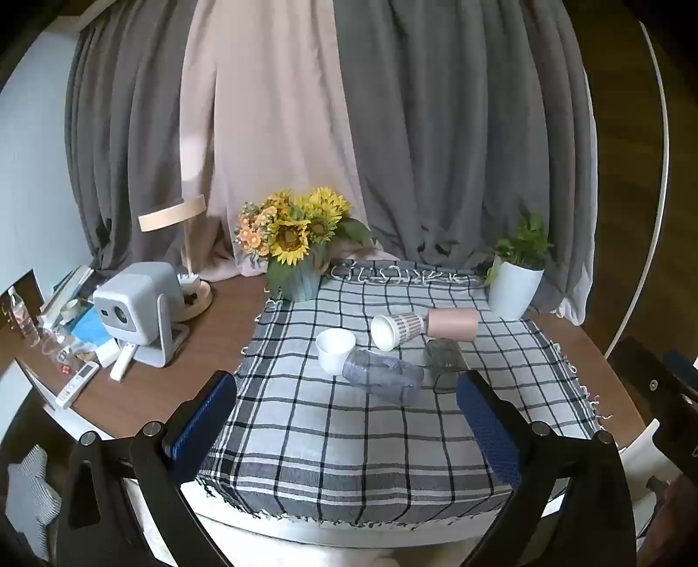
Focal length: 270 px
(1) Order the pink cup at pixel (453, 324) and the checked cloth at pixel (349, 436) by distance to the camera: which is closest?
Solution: the checked cloth
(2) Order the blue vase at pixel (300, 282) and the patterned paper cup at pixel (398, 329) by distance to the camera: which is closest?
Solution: the patterned paper cup
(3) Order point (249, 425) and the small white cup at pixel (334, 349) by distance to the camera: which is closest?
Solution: point (249, 425)
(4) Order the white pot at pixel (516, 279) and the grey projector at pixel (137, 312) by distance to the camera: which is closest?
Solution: the grey projector
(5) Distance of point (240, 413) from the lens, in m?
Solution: 0.382 meters
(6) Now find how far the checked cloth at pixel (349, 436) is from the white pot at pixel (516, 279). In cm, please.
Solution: 50.3 centimeters
